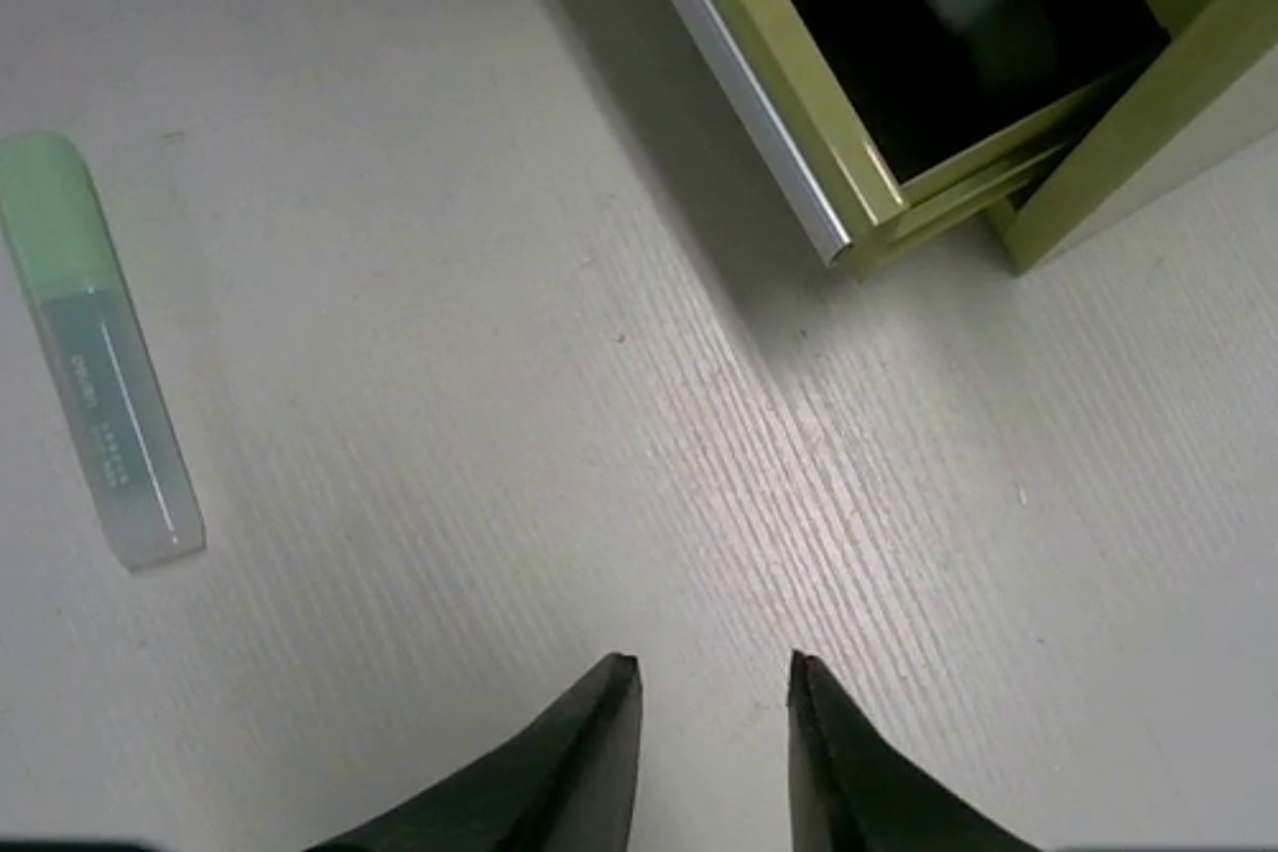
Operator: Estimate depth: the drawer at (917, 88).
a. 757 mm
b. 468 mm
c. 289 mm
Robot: c
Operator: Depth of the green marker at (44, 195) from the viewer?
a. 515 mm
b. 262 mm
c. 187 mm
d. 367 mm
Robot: b
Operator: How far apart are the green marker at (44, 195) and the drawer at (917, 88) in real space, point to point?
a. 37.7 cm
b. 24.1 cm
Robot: b
